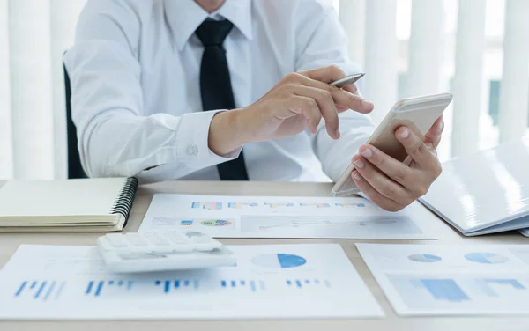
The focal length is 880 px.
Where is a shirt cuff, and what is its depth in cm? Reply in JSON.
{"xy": [198, 142], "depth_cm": 121.9}
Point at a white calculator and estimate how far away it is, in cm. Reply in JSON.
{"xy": [162, 252], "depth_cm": 89.0}
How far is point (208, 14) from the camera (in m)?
1.478
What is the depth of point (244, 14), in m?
1.509
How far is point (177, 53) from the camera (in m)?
1.507
